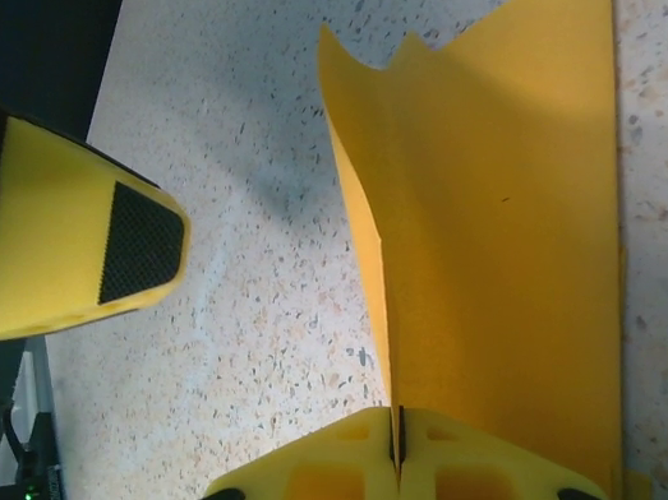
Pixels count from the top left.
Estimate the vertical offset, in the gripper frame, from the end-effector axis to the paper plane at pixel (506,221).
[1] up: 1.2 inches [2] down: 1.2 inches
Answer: 1
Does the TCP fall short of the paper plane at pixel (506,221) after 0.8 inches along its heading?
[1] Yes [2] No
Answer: 1
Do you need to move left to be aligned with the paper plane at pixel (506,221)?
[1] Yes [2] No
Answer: 2
